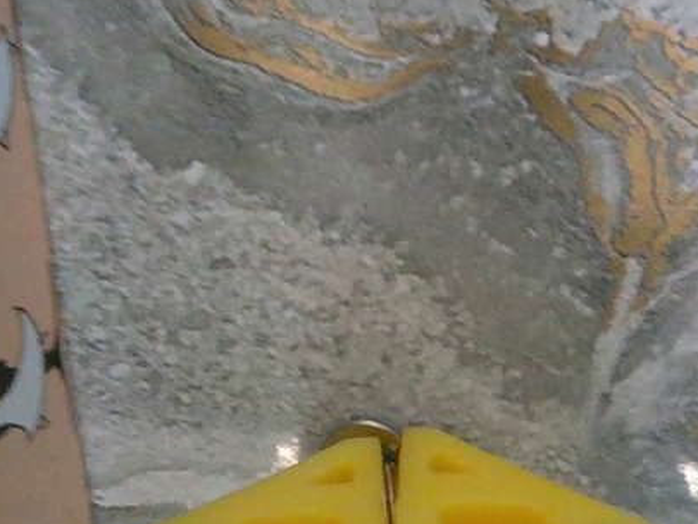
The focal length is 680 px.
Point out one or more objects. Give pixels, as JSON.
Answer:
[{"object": "key", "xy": [361, 436]}]

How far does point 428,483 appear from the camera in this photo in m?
0.08

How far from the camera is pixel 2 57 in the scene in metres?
0.09

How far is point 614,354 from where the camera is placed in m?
0.09

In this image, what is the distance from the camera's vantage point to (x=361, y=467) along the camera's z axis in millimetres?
82

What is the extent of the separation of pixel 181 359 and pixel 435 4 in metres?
0.06

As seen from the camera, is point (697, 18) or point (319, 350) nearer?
point (697, 18)

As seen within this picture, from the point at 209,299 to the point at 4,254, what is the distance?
27 mm

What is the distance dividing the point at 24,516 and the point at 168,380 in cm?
2.5

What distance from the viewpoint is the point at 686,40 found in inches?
2.97

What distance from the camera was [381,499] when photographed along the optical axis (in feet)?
0.25

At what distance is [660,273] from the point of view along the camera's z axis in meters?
0.08

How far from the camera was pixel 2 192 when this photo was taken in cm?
8.9

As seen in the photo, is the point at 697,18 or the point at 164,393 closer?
the point at 697,18

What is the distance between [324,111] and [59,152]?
38mm

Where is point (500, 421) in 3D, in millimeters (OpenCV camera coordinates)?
(21, 22, 94)

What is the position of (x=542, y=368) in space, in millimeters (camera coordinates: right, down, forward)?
(26, 14, 91)
